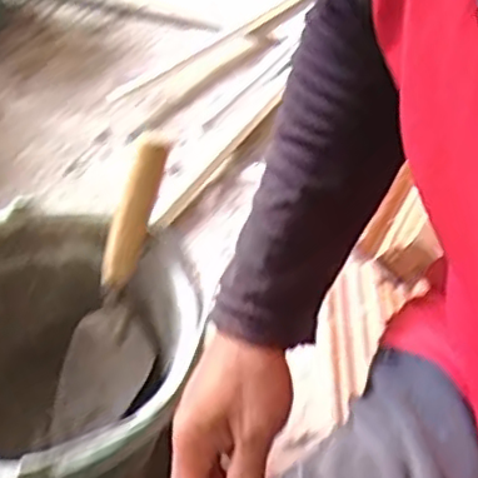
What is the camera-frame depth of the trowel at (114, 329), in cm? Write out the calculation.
Edge pixels: (163, 134), (61, 443)
Actual span parallel to the image plane ≈ 28.2 cm
Span in pixels = √((163 − 61)² + (443 − 134)²) = 325 px
Focal length ≈ 750 px
Distance from the camera = focal length × actual span / span in pixels = 750 × 28.2 / 325 = 65.1 cm
